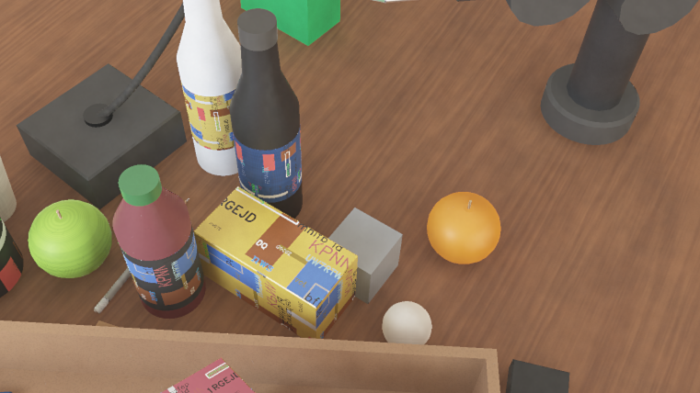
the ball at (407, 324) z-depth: 62.6 cm
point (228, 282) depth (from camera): 67.1 cm
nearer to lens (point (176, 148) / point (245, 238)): Point (245, 238)
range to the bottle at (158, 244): 57.8 cm
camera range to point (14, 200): 73.1 cm
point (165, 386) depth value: 62.6 cm
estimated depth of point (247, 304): 67.9 cm
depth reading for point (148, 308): 66.4 cm
